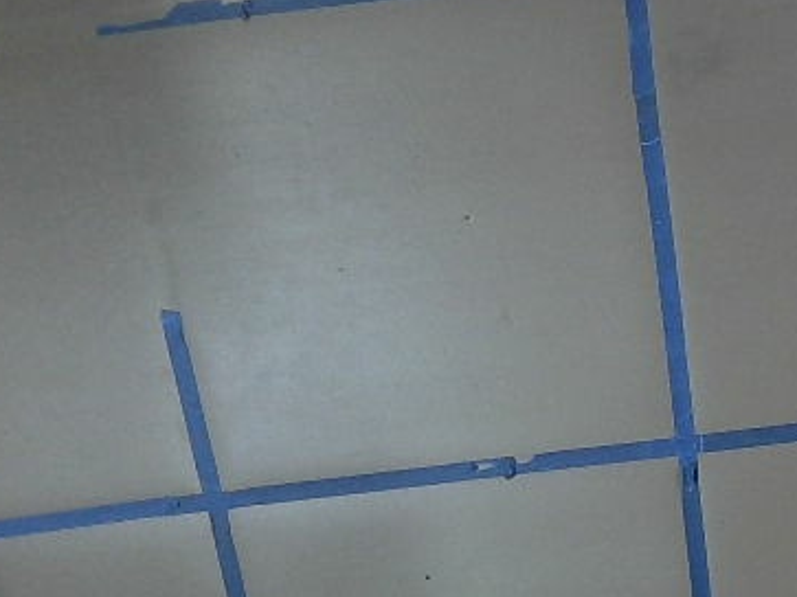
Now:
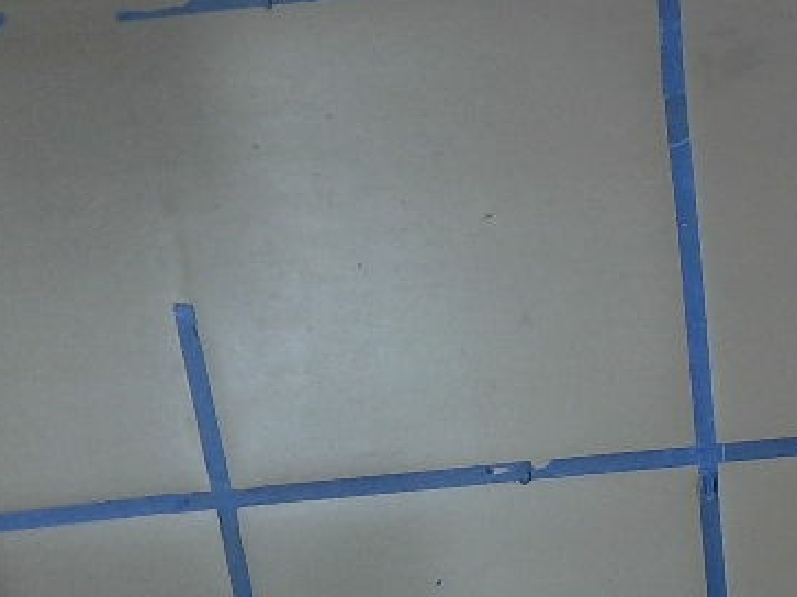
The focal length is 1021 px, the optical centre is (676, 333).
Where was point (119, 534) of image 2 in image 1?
[113, 538]
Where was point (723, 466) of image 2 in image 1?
[702, 456]
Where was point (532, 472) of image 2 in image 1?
[516, 467]
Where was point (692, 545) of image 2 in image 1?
[675, 534]
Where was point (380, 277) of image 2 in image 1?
[362, 280]
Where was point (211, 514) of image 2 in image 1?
[203, 516]
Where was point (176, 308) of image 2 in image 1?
[163, 315]
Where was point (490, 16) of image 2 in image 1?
[463, 22]
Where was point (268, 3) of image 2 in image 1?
[245, 14]
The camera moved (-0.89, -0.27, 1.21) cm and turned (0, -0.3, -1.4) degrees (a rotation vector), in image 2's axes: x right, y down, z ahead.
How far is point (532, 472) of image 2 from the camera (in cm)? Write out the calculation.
In image 1: (516, 467)
Lens distortion: small
With the camera's turn undone = (516, 467) rotated by (0, 0.3, 1.4) degrees = (518, 463)
Disparity in x = 518 - 532 = -14 px
Pixels from centre = 518 - 676 = -158 px
Depth = (focal length * move right - pixels from centre * move ahead) / disparity = (1021 * (-0.89) - (-158) * 1.21) / (-14) = (-908.69 - (-191.18)) / (-14) = -717.51 / (-14) = 51.3 cm
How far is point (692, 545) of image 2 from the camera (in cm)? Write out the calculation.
In image 1: (675, 534)
Lens distortion: small
With the camera's turn undone = (675, 534) rotated by (0, 0.3, 1.4) degrees = (675, 534)
Disparity in x = 675 - 692 = -17 px
Pixels from centre = 675 - 676 = -1 px
Depth = (focal length * move right - pixels from centre * move ahead) / disparity = (1021 * (-0.89) - (-1) * 1.21) / (-17) = (-908.69 - (-1.21)) / (-17) = -907.48 / (-17) = 53.4 cm
